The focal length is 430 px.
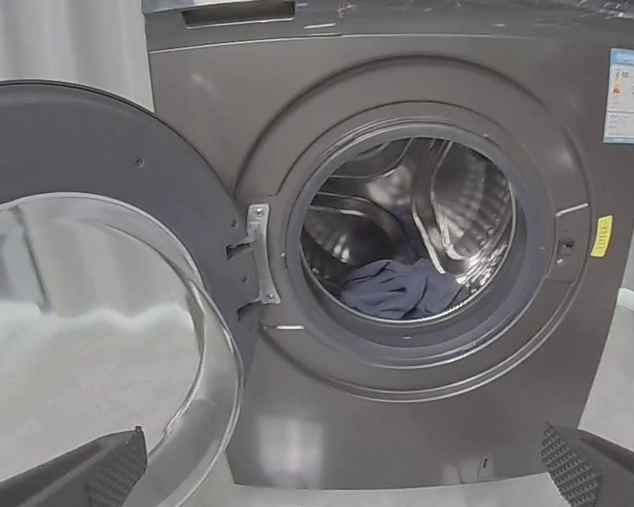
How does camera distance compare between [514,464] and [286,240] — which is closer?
[286,240]

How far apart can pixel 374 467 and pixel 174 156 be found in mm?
573

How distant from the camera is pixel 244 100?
438 mm

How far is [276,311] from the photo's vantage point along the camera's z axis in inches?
21.85

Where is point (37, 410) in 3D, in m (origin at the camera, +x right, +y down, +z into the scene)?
(-0.242, 0.139, 0.322)

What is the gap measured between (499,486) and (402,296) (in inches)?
15.96

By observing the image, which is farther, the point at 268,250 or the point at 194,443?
the point at 268,250

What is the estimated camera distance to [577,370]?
56.3 cm

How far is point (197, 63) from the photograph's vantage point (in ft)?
1.386

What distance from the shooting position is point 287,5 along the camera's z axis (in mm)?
392

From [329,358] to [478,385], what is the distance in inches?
8.63

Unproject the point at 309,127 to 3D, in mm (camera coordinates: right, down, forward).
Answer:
(-9, -138, 456)

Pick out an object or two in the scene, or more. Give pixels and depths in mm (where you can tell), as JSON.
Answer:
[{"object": "machine", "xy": [420, 197], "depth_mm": 766}, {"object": "open door", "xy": [15, 298]}]

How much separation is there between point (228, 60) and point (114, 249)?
0.747ft

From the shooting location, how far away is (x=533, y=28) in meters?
0.380

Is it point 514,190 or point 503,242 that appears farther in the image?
point 503,242

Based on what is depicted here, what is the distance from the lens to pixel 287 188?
48.5 cm

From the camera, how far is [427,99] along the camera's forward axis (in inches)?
17.05
